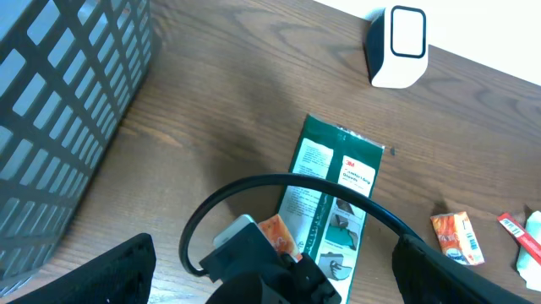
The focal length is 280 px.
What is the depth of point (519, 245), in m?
0.48
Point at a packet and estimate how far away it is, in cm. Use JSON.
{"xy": [451, 224], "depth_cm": 41.1}
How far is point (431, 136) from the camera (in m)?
0.51
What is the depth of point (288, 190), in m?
0.40
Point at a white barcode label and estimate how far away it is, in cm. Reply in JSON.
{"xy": [511, 227], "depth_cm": 47.4}
